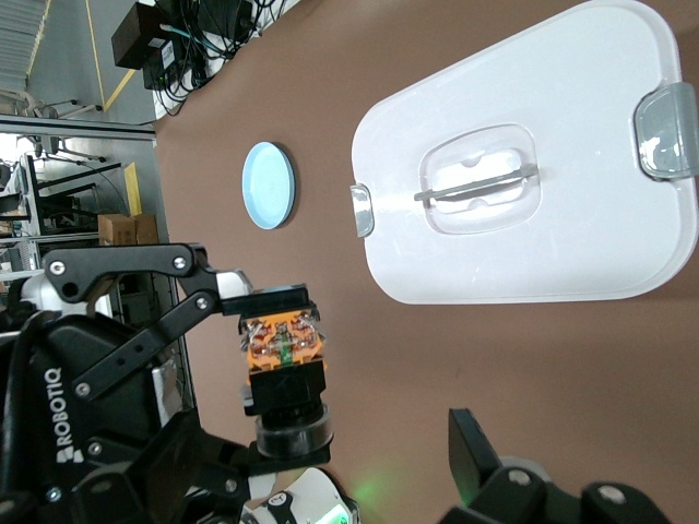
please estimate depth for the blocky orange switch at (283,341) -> The camera sees the blocky orange switch at (283,341) at a depth of 18.1 centimeters.
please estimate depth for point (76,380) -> The camera sees point (76,380) at a depth of 17.1 centimeters.
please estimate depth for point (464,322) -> The camera sees point (464,322) at a depth of 61.8 centimeters.
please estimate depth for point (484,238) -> The camera sees point (484,238) at a depth of 41.2 centimeters.
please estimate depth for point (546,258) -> The camera sees point (546,258) at a depth of 37.2 centimeters.
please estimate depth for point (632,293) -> The camera sees point (632,293) at a depth of 33.2 centimeters.
